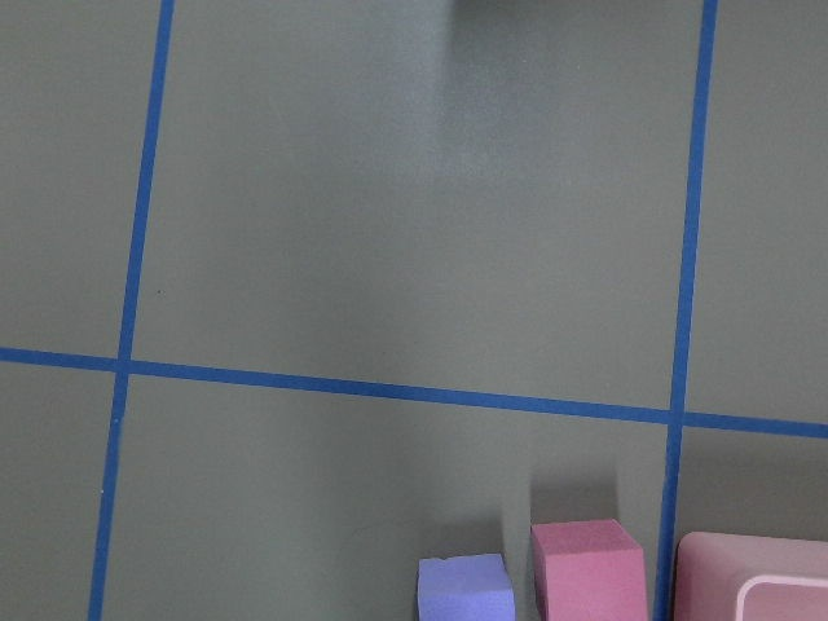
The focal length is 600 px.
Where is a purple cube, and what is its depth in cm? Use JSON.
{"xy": [466, 589], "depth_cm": 37.4}
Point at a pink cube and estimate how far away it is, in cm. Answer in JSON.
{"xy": [589, 569], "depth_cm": 36.3}
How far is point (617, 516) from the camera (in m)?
0.42
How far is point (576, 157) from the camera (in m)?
0.43
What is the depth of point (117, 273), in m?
0.44
